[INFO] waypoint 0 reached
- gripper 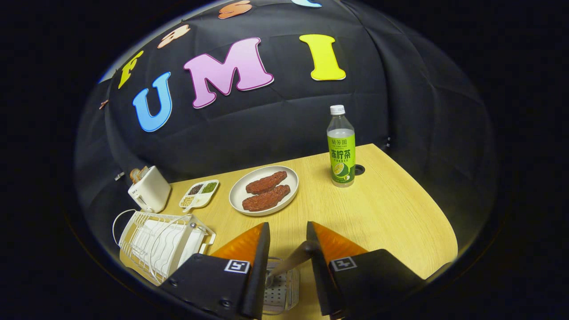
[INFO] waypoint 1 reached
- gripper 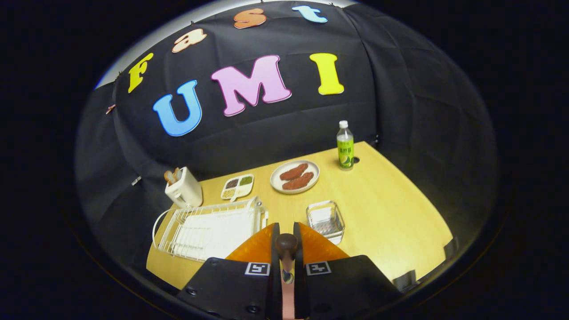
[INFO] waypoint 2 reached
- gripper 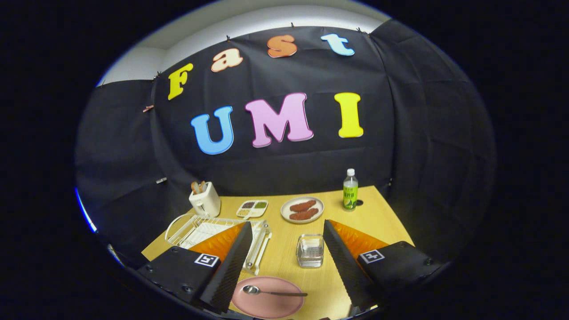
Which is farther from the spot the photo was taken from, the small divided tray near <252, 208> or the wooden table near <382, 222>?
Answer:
small divided tray
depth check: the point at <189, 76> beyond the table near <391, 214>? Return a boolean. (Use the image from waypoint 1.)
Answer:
true
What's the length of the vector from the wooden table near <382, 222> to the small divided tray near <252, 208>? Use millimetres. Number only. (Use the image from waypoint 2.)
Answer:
626
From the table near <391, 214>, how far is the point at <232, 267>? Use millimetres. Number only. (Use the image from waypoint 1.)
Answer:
428
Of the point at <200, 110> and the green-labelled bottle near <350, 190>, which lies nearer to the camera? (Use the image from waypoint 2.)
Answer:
green-labelled bottle near <350, 190>
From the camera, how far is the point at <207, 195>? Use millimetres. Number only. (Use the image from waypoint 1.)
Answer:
640
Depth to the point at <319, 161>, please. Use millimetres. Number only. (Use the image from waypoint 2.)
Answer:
851
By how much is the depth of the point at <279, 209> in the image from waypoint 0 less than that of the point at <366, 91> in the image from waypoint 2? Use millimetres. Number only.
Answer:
373
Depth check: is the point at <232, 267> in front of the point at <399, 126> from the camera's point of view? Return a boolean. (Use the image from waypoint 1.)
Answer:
true
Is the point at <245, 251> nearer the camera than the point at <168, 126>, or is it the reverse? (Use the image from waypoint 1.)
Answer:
point at <245, 251>
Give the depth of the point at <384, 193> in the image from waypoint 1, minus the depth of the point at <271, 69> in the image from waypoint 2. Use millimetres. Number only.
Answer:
-285
